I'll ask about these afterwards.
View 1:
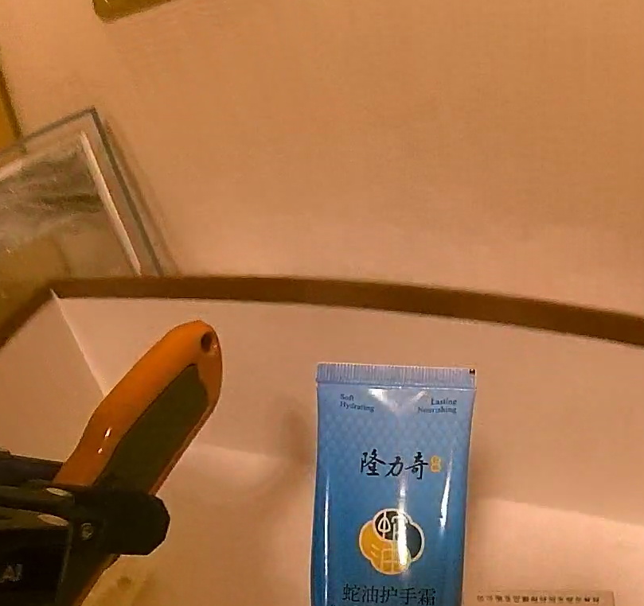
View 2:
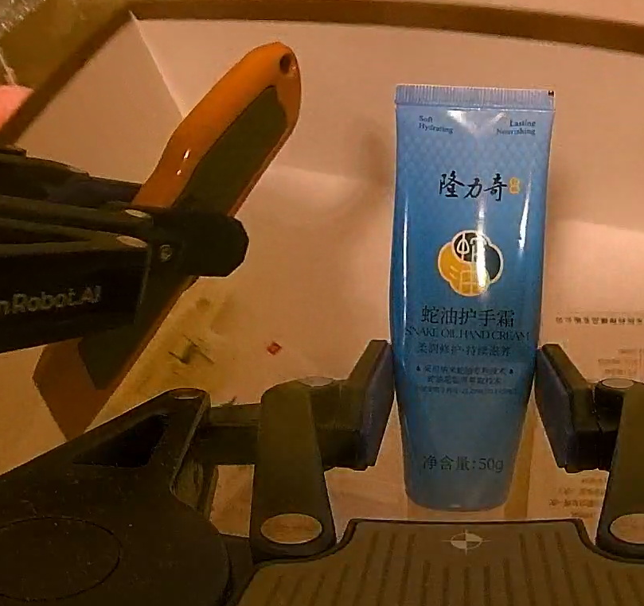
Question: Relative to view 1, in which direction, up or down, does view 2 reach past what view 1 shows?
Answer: Down.

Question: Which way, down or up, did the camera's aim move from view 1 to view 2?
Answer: Down.

